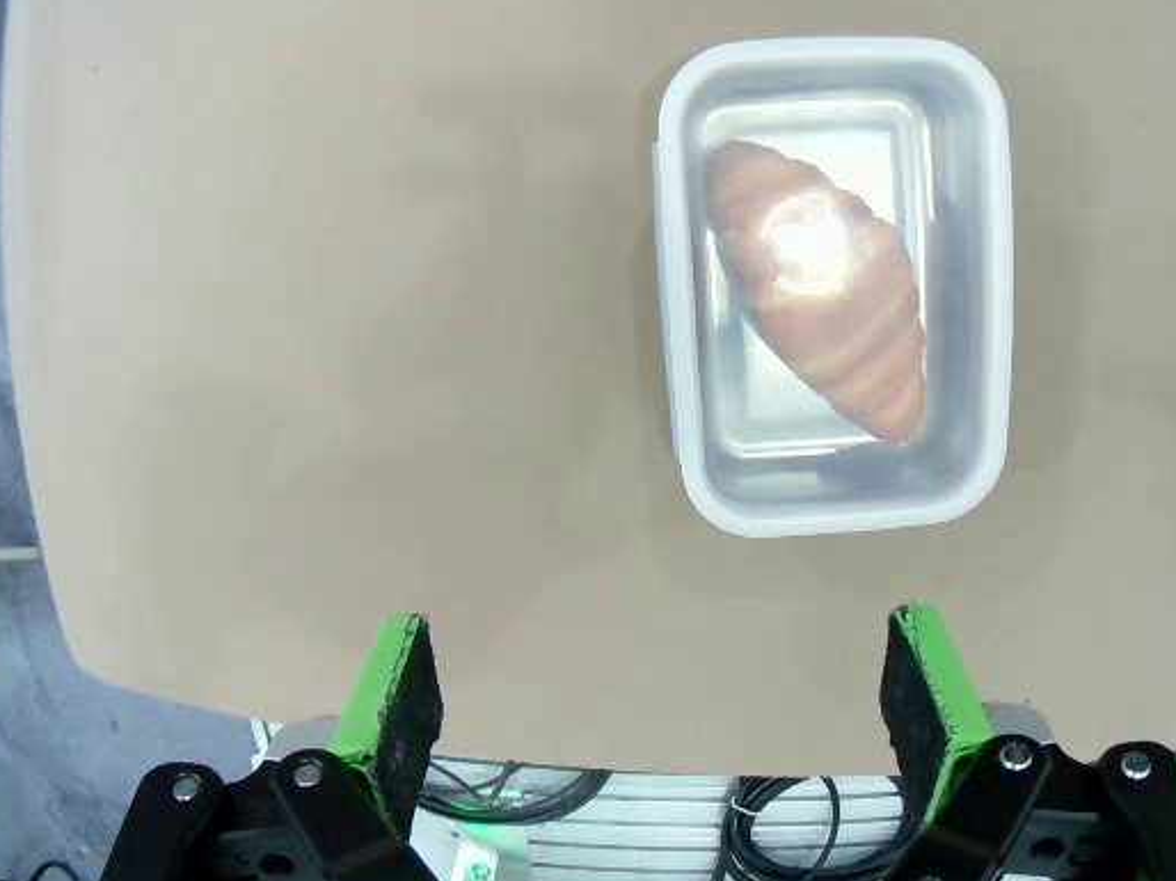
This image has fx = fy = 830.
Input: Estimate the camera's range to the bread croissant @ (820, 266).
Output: 12.2 in
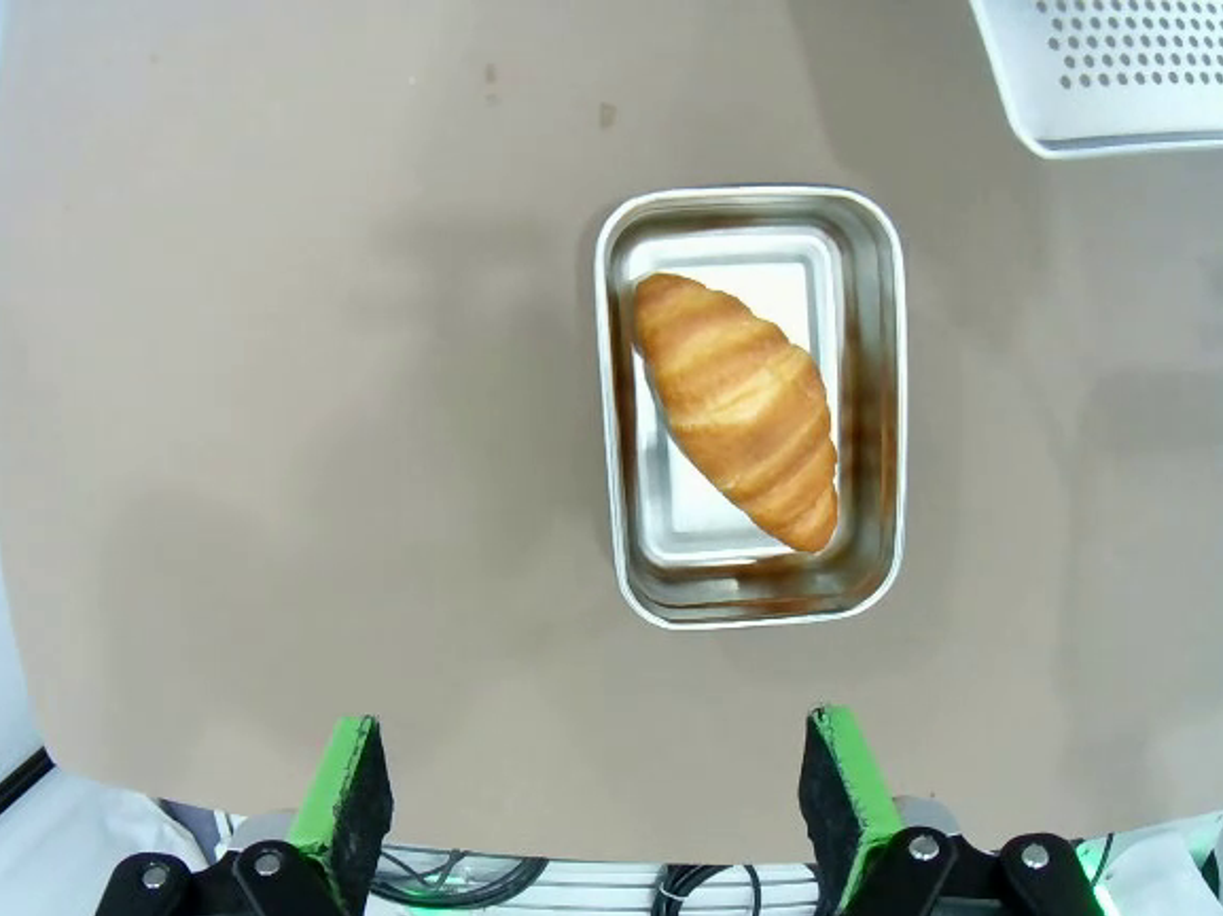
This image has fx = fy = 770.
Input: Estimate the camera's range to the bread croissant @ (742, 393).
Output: 12.2 in
